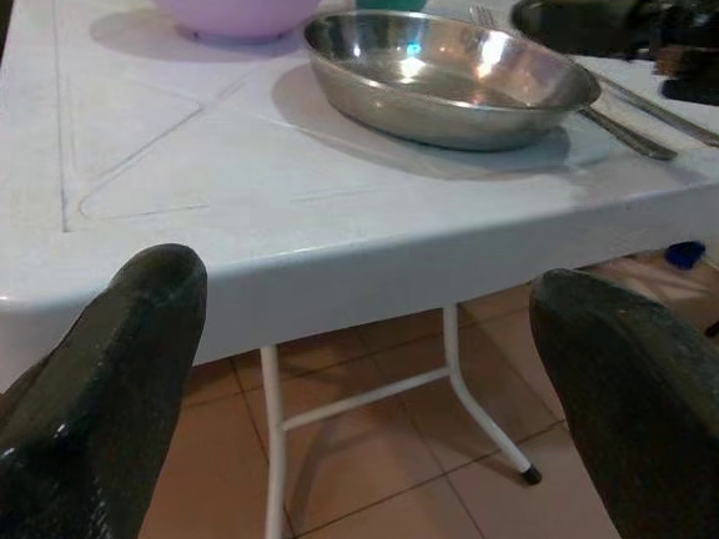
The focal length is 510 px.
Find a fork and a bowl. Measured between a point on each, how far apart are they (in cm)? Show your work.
Fork: pixel (633, 139), depth ≈ 26.9 cm
Bowl: pixel (447, 82), depth ≈ 30.1 cm
Gap across the image ≈ 10.1 cm
Depth gap = 30.1 − 26.9 = 3.2 cm
Straight-line distance = √(gap across the image² + depth gap²) = √(10.1² + 3.2²) = 10.6 cm
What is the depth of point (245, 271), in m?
0.156
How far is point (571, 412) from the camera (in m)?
0.084
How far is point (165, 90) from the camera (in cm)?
25.8
